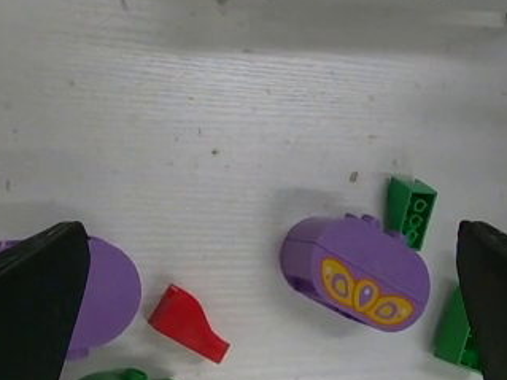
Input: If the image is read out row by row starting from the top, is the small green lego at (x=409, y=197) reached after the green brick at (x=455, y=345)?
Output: no
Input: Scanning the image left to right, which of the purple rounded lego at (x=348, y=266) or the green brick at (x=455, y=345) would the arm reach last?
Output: the green brick
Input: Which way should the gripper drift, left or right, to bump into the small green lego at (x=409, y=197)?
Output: right
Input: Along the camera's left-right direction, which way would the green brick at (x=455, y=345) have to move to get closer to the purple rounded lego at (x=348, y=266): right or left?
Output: left
